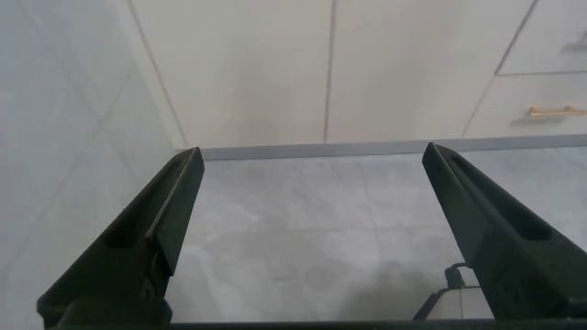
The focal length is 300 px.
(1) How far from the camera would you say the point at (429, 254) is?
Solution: Approximately 74.4 centimetres
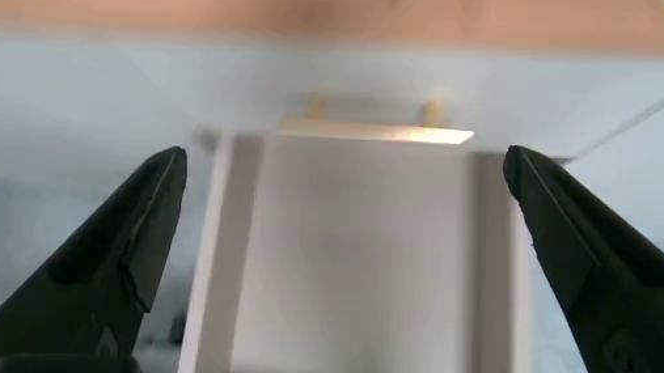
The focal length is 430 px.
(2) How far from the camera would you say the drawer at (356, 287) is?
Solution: Approximately 61.2 centimetres
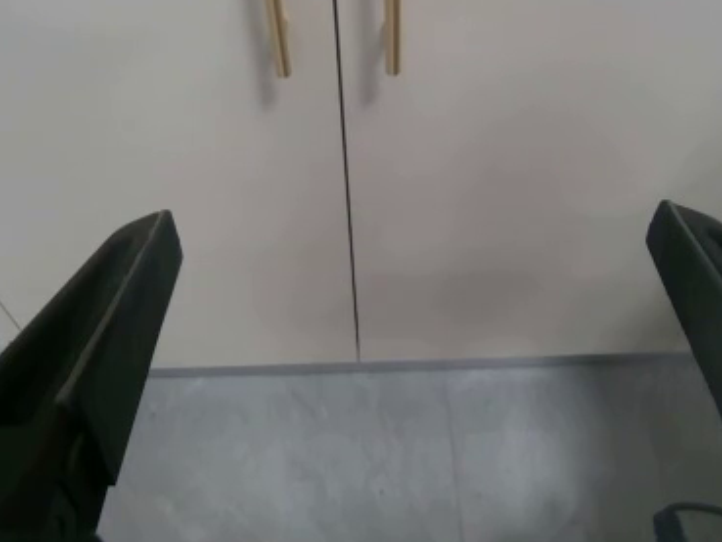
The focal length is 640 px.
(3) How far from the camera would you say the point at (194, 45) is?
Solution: Approximately 45.4 centimetres
